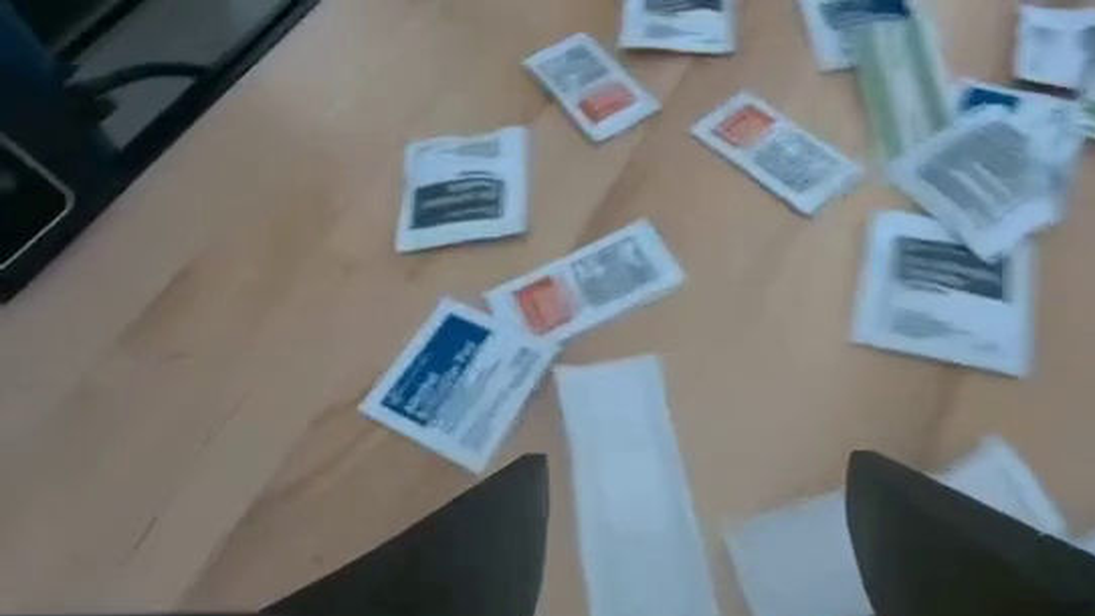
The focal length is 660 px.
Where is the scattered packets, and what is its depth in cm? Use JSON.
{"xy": [637, 505], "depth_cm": 19.2}
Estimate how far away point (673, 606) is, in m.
0.18
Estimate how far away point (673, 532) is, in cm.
18.7
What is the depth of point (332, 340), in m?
0.23
